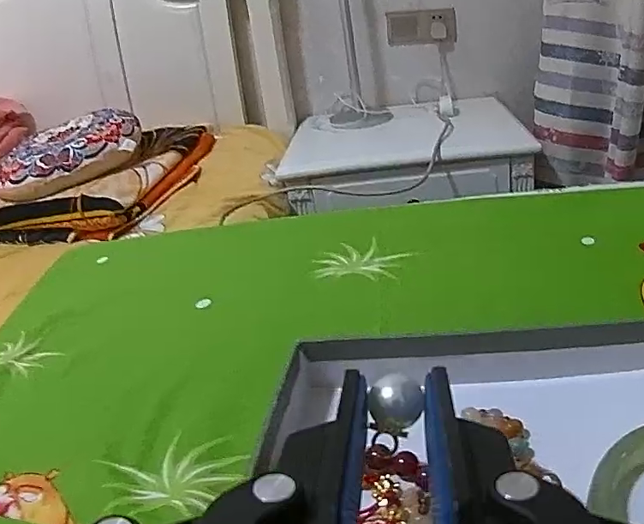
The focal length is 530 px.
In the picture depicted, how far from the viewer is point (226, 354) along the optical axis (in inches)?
12.07

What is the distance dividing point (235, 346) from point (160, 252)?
166mm

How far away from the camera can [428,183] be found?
3.265ft

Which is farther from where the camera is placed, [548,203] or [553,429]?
[548,203]

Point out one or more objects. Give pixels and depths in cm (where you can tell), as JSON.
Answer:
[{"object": "pale jade bangle", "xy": [619, 464]}, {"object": "pearl", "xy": [394, 402], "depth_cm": 11.3}, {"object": "green cartoon-print tablecloth", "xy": [225, 295], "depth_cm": 36.4}]

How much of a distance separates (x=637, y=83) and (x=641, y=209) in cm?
53.7

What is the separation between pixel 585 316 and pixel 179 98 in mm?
1278

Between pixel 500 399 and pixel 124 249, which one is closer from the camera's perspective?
pixel 500 399

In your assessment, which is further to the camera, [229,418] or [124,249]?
[124,249]

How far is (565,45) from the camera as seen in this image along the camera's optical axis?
926mm

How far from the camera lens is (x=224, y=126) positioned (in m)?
1.358

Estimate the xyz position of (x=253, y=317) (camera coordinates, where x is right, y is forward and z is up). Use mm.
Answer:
(-44, 335, -35)

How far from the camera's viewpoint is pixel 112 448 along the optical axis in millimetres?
252

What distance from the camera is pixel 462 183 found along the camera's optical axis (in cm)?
99.2

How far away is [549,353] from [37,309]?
381mm

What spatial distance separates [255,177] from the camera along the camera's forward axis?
107.0cm

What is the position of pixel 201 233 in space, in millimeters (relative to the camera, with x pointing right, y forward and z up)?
(-107, 460, 25)

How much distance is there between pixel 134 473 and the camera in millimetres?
236
